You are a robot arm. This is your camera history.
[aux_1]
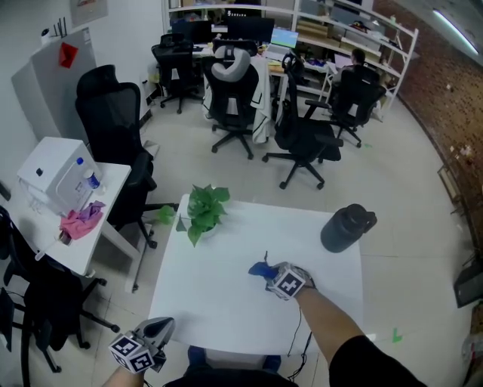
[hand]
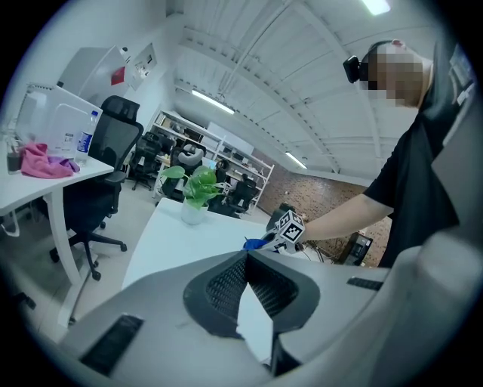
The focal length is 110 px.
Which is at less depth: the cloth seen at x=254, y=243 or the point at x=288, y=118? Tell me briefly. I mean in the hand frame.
Should be the cloth seen at x=254, y=243.
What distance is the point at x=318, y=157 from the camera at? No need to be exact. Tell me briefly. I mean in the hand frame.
3.7 metres, roughly.
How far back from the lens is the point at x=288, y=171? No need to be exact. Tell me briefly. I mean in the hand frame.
Depth: 5.4 metres.
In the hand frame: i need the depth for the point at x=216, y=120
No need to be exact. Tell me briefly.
It's roughly 3.7 metres from the lens.
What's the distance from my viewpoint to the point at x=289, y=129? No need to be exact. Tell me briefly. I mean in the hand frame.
Approximately 3.0 metres.
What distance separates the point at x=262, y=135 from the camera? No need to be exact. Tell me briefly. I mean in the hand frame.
Estimated at 3.7 metres.
